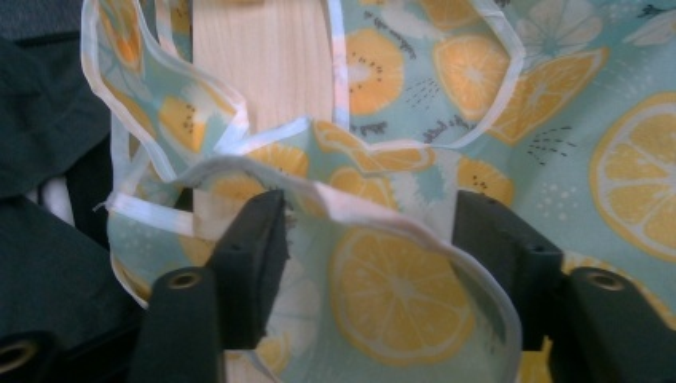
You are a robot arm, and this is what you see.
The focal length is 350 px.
Input: Say whether the spot at pixel [391, 189] is located less than 0.08 m from the camera that shot this. (yes/no)
Output: no
Input: Find the real distance, not the image one, between the spot at pixel [372, 93] and the spot at pixel [187, 337].
Output: 0.140 m
Input: Depth of the spot at pixel [192, 131] minus depth of the spot at pixel [552, 275]?
Output: 0.068 m
Input: Tell me if the spot at pixel [161, 72] is nearer to the camera than 0.1 m. (yes/no)
Output: no
Input: What's the spatial distance between the spot at pixel [192, 131] and the spot at pixel [391, 189]?
Output: 0.082 m
Input: In this picture, how far from the camera is the spot at pixel [187, 337]?
Output: 0.053 m
Input: Is the separation between the spot at pixel [372, 93] and the camera under 0.36 m? (yes/no)
Output: yes
Input: distance from camera to the spot at pixel [314, 64]?
Output: 0.168 m
